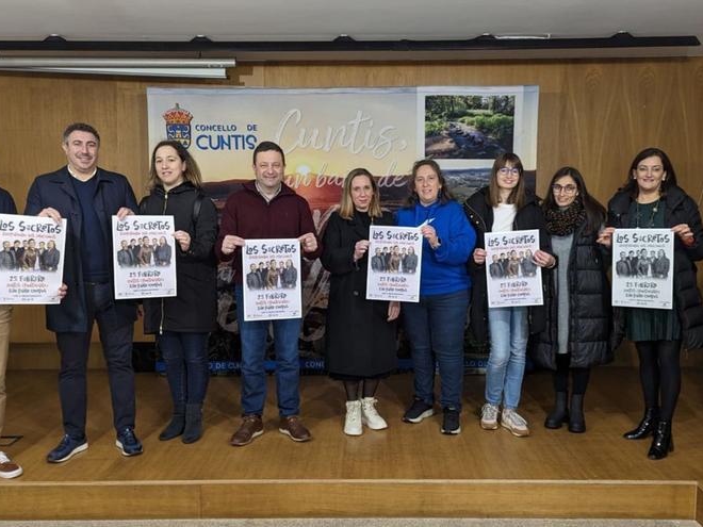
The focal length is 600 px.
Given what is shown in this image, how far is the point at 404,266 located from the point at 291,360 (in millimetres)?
814

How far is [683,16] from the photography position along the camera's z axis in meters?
3.65

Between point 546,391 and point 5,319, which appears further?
point 546,391

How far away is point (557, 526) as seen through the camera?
2754mm

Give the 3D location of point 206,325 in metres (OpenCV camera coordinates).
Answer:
(-0.77, 0.33, 3.20)

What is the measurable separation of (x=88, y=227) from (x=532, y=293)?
2.29 m

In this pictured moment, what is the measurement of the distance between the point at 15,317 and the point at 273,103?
8.92ft

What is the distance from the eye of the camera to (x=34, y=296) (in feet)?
9.33

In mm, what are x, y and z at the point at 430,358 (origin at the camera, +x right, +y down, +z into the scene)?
(469, 558, 3497)

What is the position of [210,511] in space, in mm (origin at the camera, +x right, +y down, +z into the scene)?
(-674, 1188, 2880)

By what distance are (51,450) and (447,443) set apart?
211 cm

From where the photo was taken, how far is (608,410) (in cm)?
377

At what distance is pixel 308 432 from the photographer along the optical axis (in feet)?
11.0

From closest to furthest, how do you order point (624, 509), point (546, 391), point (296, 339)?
point (624, 509)
point (296, 339)
point (546, 391)

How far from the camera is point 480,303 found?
3300 mm

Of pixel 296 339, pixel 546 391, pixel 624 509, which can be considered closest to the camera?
pixel 624 509

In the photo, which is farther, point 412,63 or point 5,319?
point 412,63

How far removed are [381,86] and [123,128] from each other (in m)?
2.08

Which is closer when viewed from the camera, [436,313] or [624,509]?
[624,509]

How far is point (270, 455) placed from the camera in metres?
3.14

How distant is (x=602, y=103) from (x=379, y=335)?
110 inches

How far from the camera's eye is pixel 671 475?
2.84m

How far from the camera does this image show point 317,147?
4.72m
